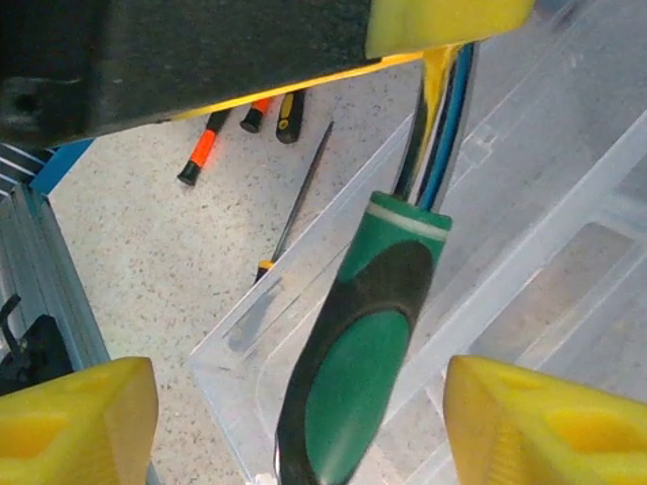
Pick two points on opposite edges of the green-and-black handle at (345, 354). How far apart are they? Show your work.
Real size ≈ 1.7 cm
Edge pixels: (308, 339), (397, 375)
Apparent size = √((397 − 308)² + (375 − 339)²) = 96 px
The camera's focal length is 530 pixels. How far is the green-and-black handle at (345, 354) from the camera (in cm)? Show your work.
Distance = focal length × real size / apparent size = 530 × 1.7 / 96 = 9.4 cm
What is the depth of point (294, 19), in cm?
6.4
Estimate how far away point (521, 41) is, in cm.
33.1
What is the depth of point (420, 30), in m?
0.068
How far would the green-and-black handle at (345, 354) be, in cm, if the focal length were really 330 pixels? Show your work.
Distance = focal length × real size / apparent size = 330 × 1.7 / 96 = 5.8 cm
